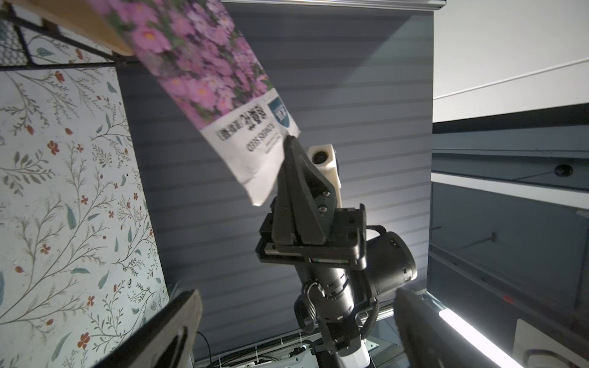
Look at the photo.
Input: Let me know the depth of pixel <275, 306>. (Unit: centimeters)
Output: About 69.6cm.
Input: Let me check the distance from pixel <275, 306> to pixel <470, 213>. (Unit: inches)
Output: Looks like 102.7in.
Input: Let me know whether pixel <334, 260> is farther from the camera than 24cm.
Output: No
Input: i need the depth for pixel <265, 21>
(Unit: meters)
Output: Maybe 0.559m.
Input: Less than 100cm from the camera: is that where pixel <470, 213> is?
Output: No
